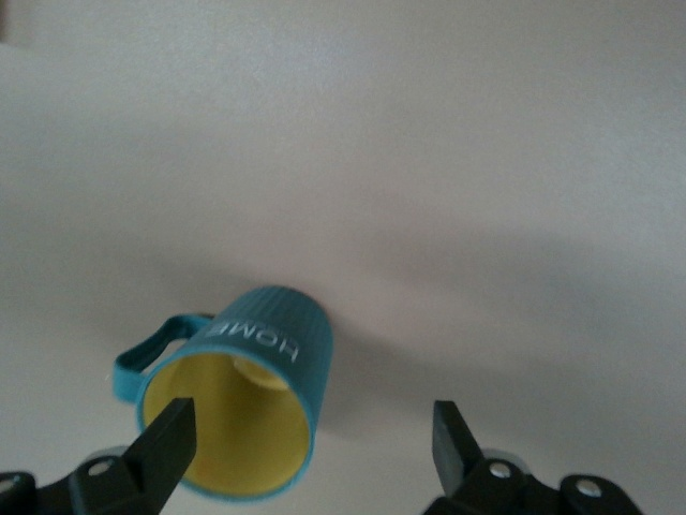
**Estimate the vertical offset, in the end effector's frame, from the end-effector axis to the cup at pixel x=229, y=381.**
0.033m down.

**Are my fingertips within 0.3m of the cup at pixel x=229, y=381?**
Yes.

